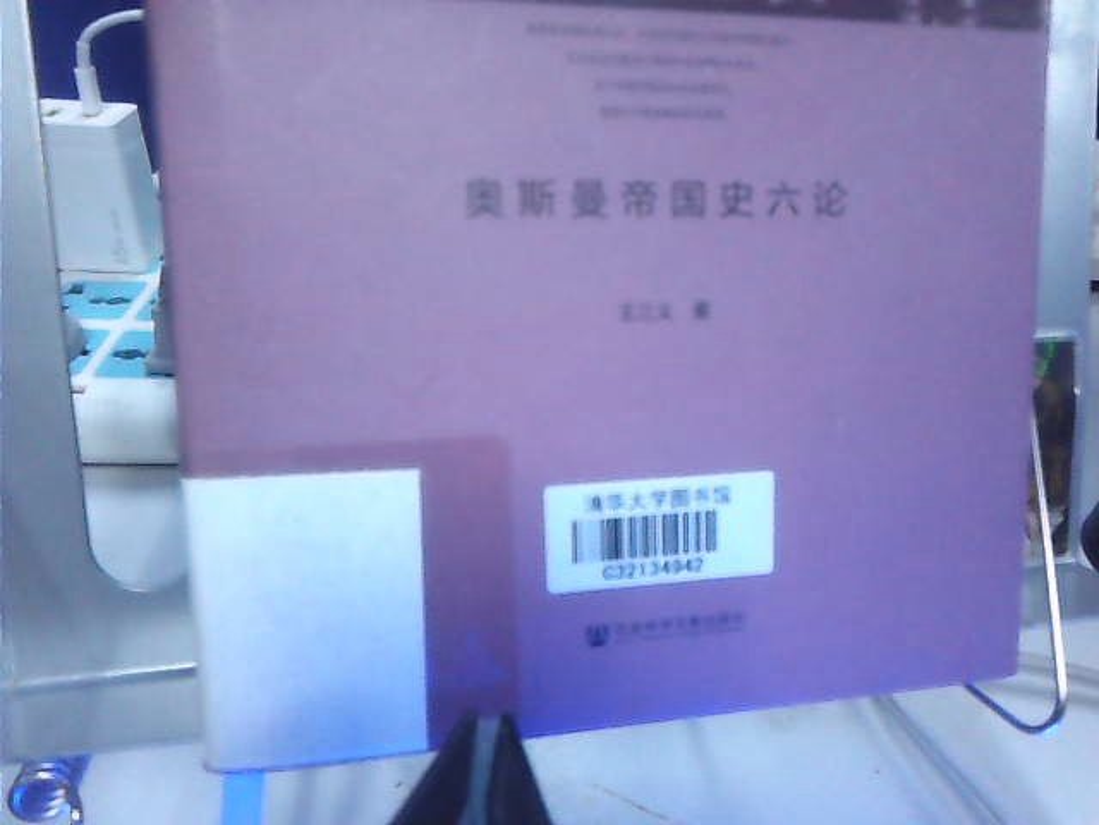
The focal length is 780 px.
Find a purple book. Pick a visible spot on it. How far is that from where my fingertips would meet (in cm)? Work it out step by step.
Where the fingertips would meet: at (487, 727), depth ≈ 9.5 cm
Purple book: at (603, 344), depth ≈ 12.7 cm
Ahead = object depth - fingertip depth = 12.7 - 9.5 = 3.2 cm
Right of the fingertips ≈ 1.6 cm
Down from the fingertips ≈ -4.9 cm
Total distance = sqrt(ahead^2 + right^2 + down^2) = sqrt(3.2^2 + 1.6^2 + (-4.9)^2) = 6.1 cm
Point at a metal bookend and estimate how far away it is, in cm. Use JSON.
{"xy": [35, 516], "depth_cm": 16.1}
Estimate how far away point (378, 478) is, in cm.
12.4
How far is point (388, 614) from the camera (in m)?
0.127
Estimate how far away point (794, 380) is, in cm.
13.5
